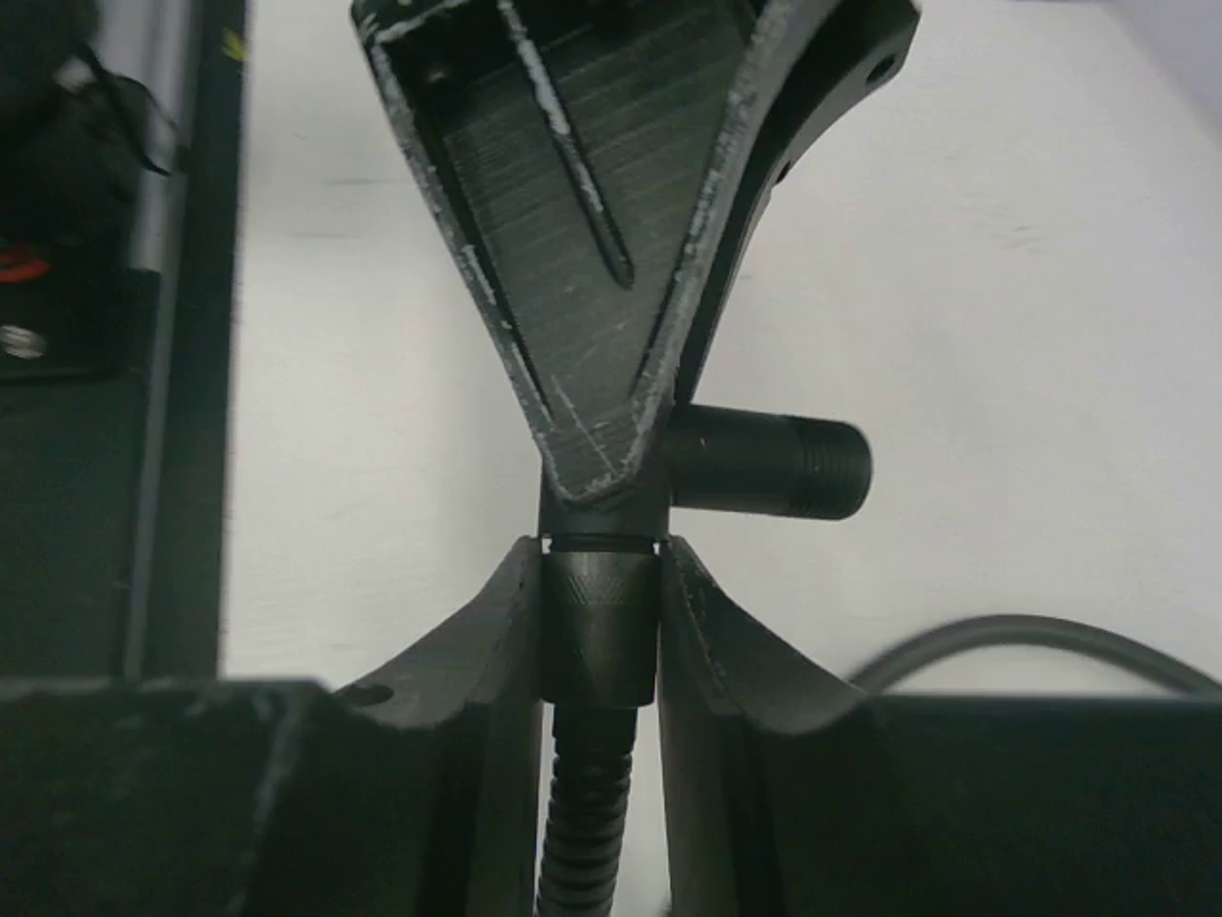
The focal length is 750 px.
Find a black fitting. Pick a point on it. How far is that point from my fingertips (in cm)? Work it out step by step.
Where the fingertips would meet: at (606, 556), depth: about 14.9 cm
Black fitting: at (732, 459), depth: about 13.7 cm
Ahead = object depth - fingertip depth = 13.7 - 14.9 = -1.2 cm
Right of the fingertips: about 2.3 cm
Down from the fingertips: about -1.9 cm
Straight-line distance = sqrt(ahead^2 + right^2 + down^2) = sqrt((-1.2)^2 + 2.3^2 + (-1.9)^2) = 3.2 cm
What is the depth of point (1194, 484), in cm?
40.9
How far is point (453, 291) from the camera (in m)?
0.392
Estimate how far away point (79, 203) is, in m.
0.358
